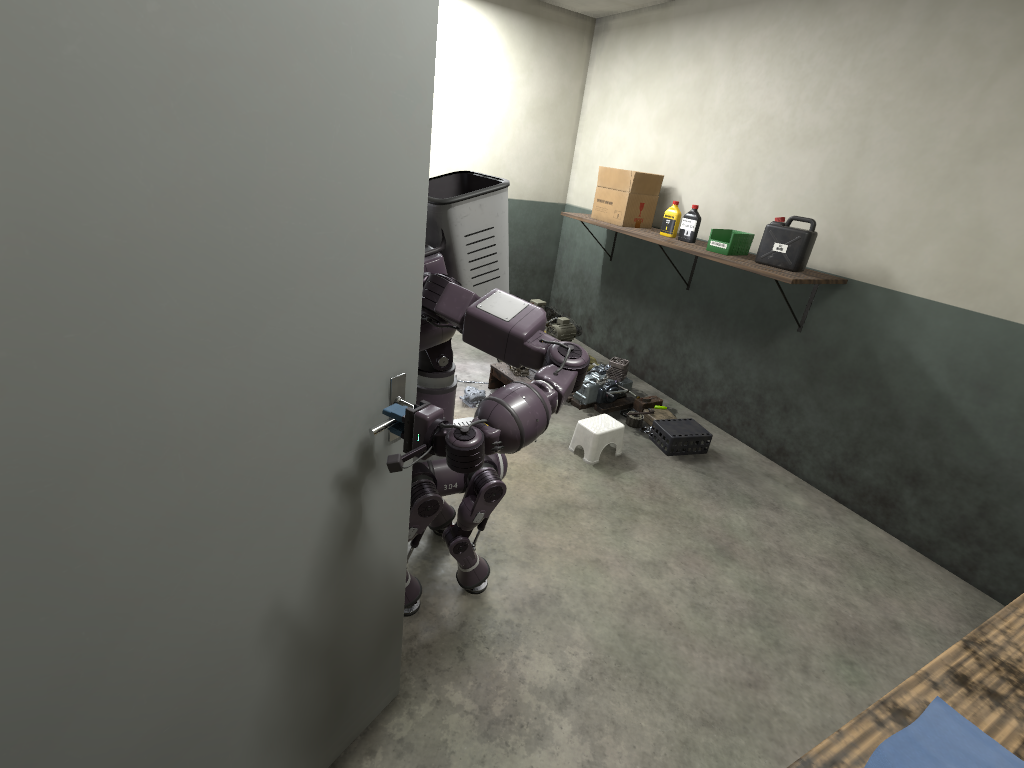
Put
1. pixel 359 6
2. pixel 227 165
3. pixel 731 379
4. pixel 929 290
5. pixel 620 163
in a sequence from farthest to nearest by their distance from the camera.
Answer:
pixel 620 163 > pixel 731 379 > pixel 929 290 > pixel 359 6 > pixel 227 165

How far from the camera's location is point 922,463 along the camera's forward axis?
96.56 inches

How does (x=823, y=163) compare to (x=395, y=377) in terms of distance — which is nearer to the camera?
(x=395, y=377)

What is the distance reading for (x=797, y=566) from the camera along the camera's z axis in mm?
2291

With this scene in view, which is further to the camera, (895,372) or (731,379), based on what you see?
(731,379)

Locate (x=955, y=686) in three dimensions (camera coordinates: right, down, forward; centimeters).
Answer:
(64.9, 44.3, 74.3)

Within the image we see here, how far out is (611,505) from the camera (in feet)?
8.279

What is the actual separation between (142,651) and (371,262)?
0.698m

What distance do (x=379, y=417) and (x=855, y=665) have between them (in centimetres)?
196.8

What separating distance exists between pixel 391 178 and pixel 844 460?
288.4 cm

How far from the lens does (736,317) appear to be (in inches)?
128.94

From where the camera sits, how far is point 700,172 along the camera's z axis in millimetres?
3413

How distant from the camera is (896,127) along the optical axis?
7.933 ft

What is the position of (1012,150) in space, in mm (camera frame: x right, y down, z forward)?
(2048, -955, 2076)

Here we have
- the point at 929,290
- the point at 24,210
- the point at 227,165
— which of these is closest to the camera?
the point at 24,210

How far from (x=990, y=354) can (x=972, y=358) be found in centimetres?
6.3

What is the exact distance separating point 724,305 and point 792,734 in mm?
2447

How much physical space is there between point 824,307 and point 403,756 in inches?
111.94

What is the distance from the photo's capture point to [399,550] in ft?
4.151

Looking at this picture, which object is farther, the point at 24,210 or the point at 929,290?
the point at 929,290

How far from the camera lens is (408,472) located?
118.6 cm

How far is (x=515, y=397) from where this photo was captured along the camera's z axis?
0.962 meters

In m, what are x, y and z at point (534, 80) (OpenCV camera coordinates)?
(0.184, -2.477, 4.139)
